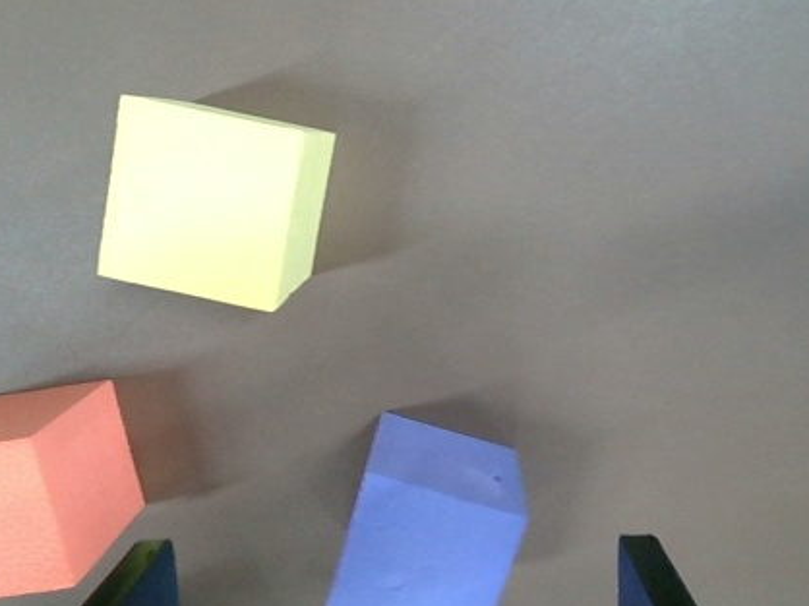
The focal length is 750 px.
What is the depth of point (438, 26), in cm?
29.0
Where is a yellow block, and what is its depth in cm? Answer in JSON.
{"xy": [217, 188], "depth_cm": 24.1}
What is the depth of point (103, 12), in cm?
29.2
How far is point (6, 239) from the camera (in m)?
0.31
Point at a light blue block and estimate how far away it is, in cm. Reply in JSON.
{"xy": [440, 515], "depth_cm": 26.5}
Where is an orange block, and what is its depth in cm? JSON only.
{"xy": [14, 492], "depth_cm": 26.4}
